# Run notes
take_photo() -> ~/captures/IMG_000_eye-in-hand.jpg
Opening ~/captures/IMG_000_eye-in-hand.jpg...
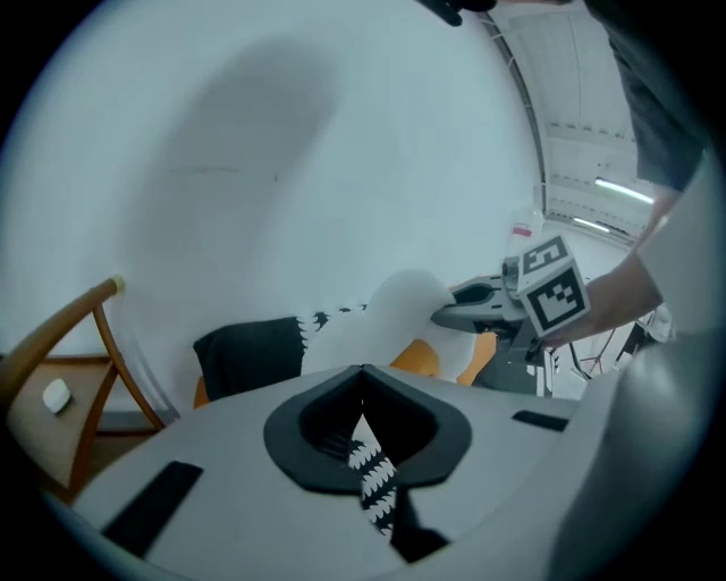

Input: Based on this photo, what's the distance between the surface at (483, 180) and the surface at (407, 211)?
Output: approx 0.640 m
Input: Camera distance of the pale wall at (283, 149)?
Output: It's 0.249 m away.
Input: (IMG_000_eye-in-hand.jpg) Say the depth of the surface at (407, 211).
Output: Depth: 0.465 m.
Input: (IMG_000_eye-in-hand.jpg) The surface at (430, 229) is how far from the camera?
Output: It's about 0.548 m away.
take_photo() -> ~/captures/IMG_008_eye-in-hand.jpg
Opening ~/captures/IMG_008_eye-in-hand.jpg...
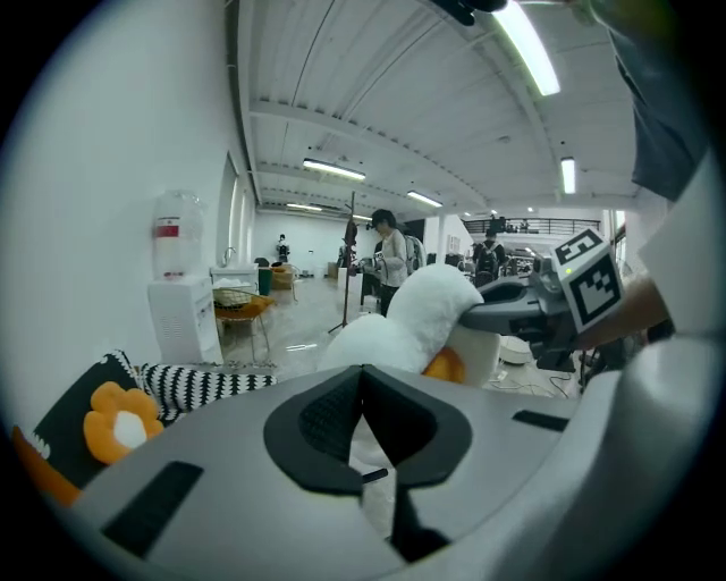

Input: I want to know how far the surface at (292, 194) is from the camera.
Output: Its depth is about 4.587 m.
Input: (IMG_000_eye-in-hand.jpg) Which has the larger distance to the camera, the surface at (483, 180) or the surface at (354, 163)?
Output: The surface at (483, 180) sits farther back.
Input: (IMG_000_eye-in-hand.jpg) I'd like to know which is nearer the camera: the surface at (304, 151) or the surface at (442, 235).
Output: The surface at (304, 151) is closer to the camera.
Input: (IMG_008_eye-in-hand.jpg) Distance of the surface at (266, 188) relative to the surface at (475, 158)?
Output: Best guess: 5.170 m.
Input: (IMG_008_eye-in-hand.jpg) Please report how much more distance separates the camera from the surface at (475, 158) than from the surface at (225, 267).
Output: 0.477 m more distance.
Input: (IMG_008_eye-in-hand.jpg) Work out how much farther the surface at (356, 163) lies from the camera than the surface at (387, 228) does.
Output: The surface at (356, 163) is 1.264 m farther back.
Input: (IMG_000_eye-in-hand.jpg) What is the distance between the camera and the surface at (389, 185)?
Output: That's 0.401 m.
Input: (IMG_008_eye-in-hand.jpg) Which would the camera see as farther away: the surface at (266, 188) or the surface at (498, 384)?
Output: The surface at (266, 188) sits farther back.
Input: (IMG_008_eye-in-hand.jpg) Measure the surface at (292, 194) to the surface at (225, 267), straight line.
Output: My estimate is 3.806 m.
